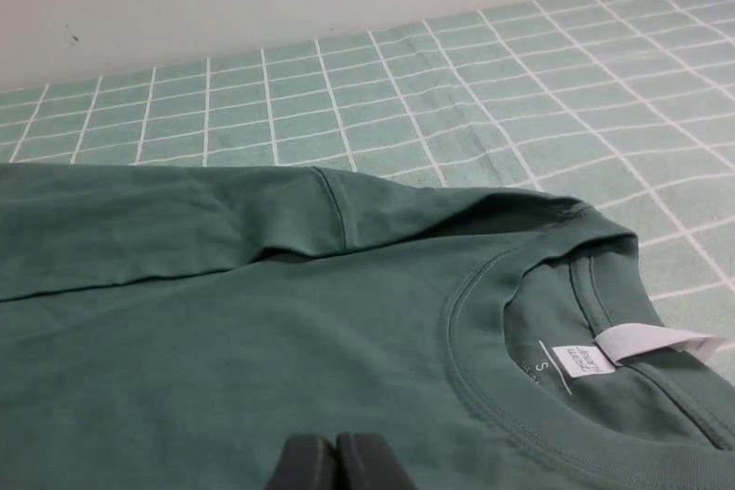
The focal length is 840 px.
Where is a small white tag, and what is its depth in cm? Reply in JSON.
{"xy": [583, 359], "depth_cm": 34.5}
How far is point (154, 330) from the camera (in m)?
0.41
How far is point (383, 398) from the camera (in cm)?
34.7
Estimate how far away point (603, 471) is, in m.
0.30
